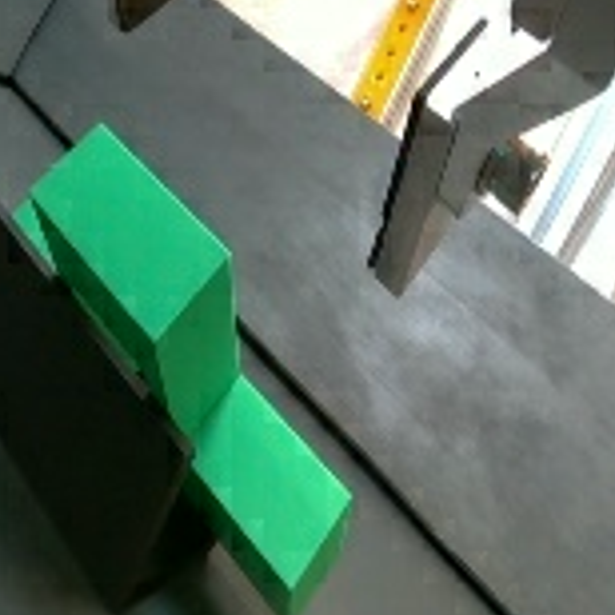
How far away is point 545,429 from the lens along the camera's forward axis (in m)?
0.429

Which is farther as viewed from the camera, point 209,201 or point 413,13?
point 413,13

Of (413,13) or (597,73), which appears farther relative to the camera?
(413,13)

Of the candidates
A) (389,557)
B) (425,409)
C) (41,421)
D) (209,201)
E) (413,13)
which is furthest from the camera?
(413,13)

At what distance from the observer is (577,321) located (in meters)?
0.467

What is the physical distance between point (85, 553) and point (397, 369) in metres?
0.271

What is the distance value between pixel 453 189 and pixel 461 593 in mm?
299

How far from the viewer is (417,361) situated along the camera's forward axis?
440 millimetres

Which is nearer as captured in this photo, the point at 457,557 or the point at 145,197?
the point at 145,197

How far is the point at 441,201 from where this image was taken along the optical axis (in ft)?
0.375

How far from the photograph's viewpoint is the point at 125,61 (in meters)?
0.548

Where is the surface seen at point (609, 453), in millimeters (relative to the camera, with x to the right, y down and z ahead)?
(186, 67, 426)

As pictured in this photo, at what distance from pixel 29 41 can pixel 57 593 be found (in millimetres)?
481

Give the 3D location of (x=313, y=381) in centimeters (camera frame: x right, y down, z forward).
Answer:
(0.3, 3.6, 42.8)

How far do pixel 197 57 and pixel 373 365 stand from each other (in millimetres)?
274

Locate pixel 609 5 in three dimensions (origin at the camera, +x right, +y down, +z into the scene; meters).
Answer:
(0.041, -0.031, 0.089)

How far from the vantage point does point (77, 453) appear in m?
0.202

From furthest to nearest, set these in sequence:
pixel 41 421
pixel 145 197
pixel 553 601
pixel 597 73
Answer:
pixel 553 601
pixel 41 421
pixel 145 197
pixel 597 73

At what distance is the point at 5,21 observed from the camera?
0.523 meters

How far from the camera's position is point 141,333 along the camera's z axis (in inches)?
6.69

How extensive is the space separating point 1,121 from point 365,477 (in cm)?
33.5

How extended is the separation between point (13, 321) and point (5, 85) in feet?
1.290

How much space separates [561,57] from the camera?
9.4 cm
